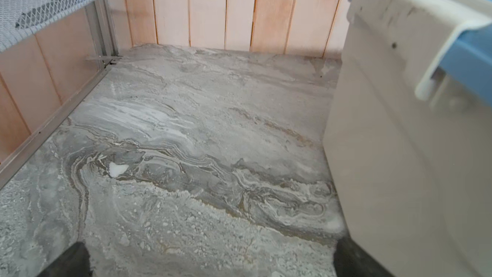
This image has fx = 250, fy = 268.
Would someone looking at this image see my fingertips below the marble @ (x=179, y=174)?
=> yes
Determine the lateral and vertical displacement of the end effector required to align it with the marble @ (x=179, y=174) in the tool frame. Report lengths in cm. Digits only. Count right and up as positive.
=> (-3.0, -8.6)
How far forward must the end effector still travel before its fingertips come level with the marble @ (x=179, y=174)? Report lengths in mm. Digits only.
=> 146
